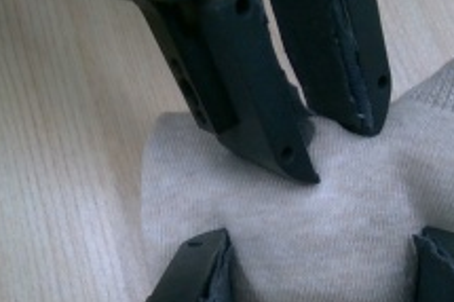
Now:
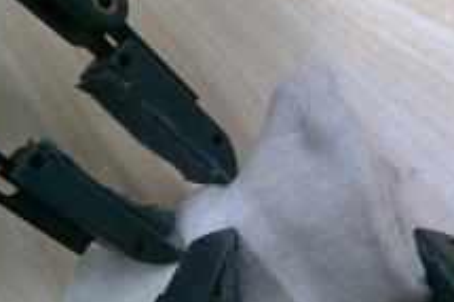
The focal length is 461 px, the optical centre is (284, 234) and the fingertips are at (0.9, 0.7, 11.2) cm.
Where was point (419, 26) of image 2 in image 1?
out of view
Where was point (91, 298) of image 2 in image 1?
[178, 192]
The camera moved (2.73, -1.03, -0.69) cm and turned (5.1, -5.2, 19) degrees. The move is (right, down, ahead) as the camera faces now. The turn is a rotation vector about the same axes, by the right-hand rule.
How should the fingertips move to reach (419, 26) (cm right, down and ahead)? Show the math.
Match in image 1: out of view, so can't triangulate
Depth by eye ≈ 15.1 cm
Right of the camera = (x - centre x) · depth / focal length = (419 - 284) · 15.1 / 461 = 4.4 cm
Down from the camera = (y - centre y) · depth / focal length = (26 - 234) · 15.1 / 461 = -6.8 cm
From the fingertips = (right, down, depth) - fingertips = (4.4, -6.8, 15.1) - (0.9, 0.7, 11.2) = (3.5, -7.5, 3.9) cm
Between the fingers? no
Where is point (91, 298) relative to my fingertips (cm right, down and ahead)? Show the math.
Match in image 1: (178, 192)
Lens distortion: small
With the camera's turn undone = (178, 192) rotated by (-5.1, 5.2, -19) degrees = (220, 262)
Shift in x = 220 - 91 = 129 px
Pixels from centre = 220 - 284 = -64 px
Depth = (focal length · move right - pixels from centre · move ahead) / shift = (461 · 2.73 - (-64) · (-0.69)) / 129 = (1258.53 - 44.16) / 129 = 1214.37 / 129 = 9.4 cm
Right of the camera = (x - centre x) · depth / focal length = (91 - 284) · 9.4 / 461 = -3.9 cm
Down from the camera = (y - centre y) · depth / focal length = (298 - 234) · 9.4 / 461 = 1.3 cm
From the fingertips = (right, down, depth) - fingertips = (-3.9, 1.3, 9.4) - (0.9, 0.7, 11.2) = (-4.8, 0.6, -1.8) cm
Between the fingers? maybe
